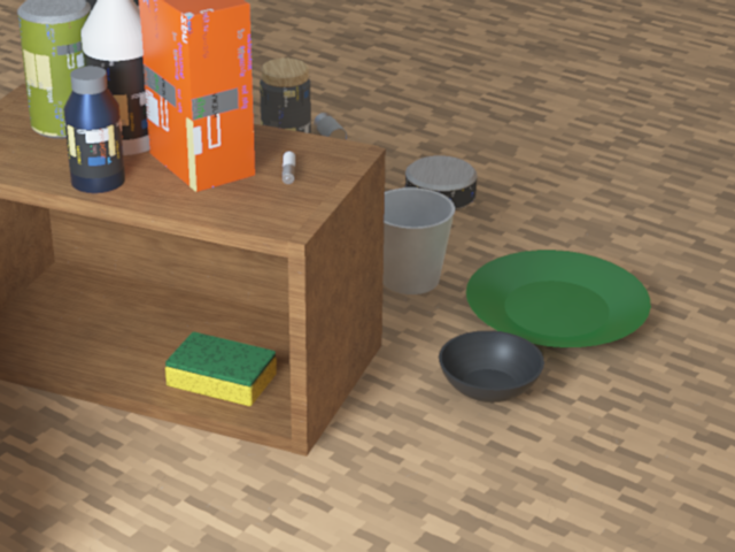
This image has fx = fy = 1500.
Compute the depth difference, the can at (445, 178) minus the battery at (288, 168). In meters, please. 0.41 meters
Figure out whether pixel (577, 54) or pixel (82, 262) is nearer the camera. pixel (82, 262)
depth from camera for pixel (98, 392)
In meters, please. 1.42 meters
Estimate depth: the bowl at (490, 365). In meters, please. 1.48 meters
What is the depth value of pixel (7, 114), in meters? 1.46 meters
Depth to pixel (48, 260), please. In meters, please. 1.62 meters
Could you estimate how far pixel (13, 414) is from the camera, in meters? 1.42 meters
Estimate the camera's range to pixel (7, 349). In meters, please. 1.48 meters
